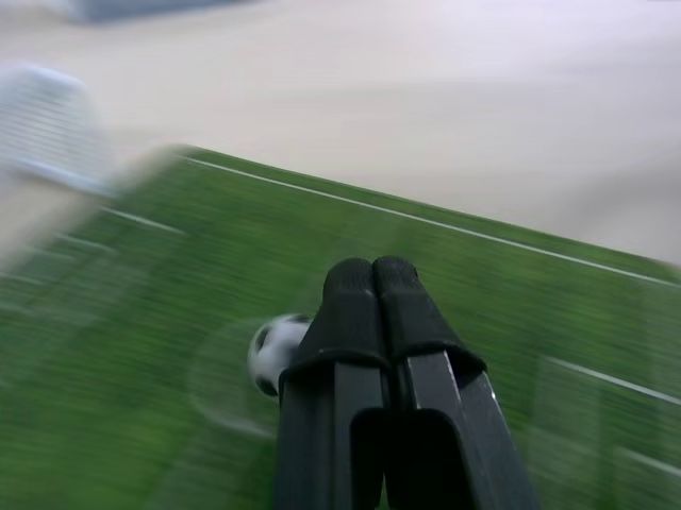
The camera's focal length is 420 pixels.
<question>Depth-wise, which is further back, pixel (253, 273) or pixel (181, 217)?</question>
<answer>pixel (181, 217)</answer>
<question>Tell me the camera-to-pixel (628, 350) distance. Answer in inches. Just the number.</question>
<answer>5.0</answer>
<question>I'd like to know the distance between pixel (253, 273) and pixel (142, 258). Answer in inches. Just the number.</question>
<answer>1.9</answer>
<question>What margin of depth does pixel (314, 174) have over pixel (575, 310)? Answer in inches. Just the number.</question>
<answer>2.8</answer>
